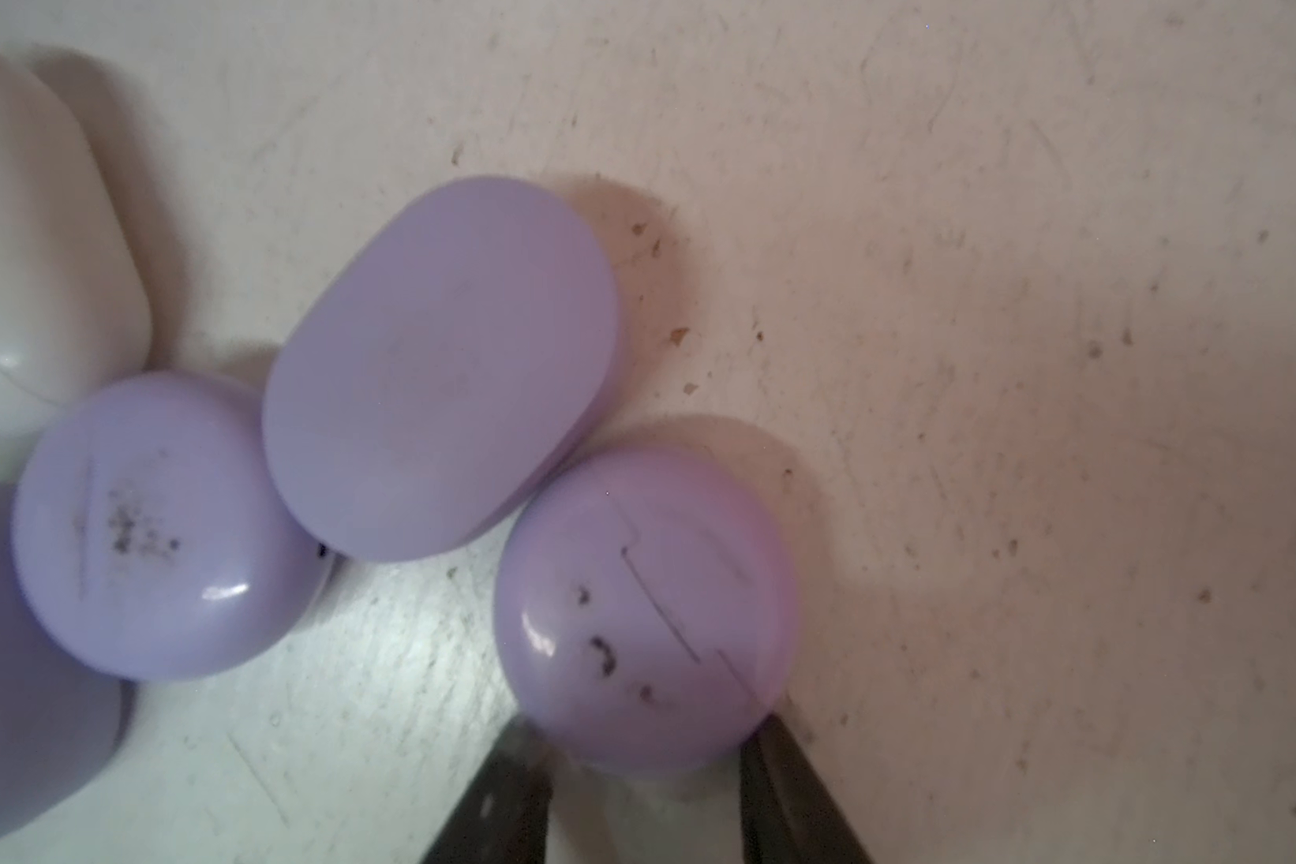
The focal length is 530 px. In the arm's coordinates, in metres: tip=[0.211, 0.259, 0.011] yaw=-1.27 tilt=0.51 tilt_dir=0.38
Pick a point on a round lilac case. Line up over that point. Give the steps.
Round lilac case: pixel (447, 368)
Going straight down, the gripper lands at: (658, 747)
Error right in the image: about -0.032 m
Error up in the image: about 0.060 m
Image right, in the arm's axes = (cos(yaw), sin(yaw)) = (cos(-1.27), sin(-1.27)) = (0.296, -0.955)
Image up, in the arm's axes = (-sin(yaw), cos(yaw)) = (0.955, 0.296)
Move = error right * image right + error up * image up = -0.032 * (0.296, -0.955) + 0.060 * (0.955, 0.296) = (0.048, 0.048) m
Goal = tip + move = (0.211, 0.259) + (0.048, 0.048) = (0.259, 0.307) m
Distance to move = sqrt(0.048^2 + 0.048^2) = 0.068 m
Lined up already (within 0.02 m)? 0.068 >= 0.02, so no
